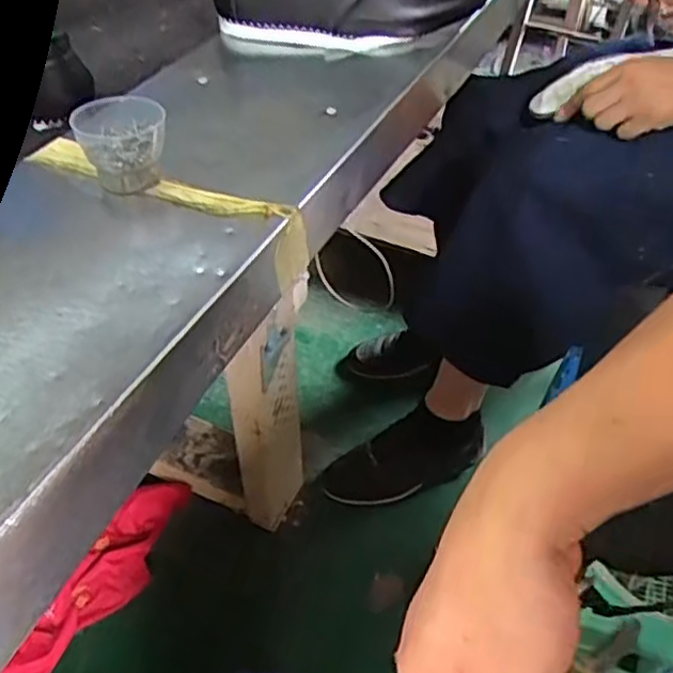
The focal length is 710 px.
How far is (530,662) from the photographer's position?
26.2 cm

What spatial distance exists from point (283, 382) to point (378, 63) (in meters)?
0.402

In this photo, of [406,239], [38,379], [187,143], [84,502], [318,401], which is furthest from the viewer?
[406,239]

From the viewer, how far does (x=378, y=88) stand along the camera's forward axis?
72.1 cm

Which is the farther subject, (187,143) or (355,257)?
(355,257)

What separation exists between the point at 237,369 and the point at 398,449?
15.70 inches

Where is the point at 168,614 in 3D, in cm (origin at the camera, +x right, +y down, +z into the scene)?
(-24.0, 39.7, 101.4)

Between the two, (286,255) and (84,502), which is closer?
(84,502)

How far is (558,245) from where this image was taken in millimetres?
908

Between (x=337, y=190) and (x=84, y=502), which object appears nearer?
(x=84, y=502)

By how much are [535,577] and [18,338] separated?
312 mm

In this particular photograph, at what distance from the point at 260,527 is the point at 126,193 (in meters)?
0.691

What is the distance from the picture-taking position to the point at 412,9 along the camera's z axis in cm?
69.9

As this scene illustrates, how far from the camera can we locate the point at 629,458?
281 millimetres

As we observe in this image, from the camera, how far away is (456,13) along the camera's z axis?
2.326 ft

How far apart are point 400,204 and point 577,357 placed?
433mm

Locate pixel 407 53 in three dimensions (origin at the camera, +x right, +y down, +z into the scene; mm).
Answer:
(72, -285, 717)

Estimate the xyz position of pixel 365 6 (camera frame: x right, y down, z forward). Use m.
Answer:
(0.029, -0.327, 0.705)

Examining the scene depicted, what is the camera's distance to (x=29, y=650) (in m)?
0.951

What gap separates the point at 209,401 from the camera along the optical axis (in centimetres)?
128.2

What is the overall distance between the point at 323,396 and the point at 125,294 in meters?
0.852

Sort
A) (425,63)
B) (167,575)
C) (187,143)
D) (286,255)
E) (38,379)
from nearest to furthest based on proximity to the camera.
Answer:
1. (38,379)
2. (286,255)
3. (425,63)
4. (187,143)
5. (167,575)

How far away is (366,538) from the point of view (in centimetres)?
112.5
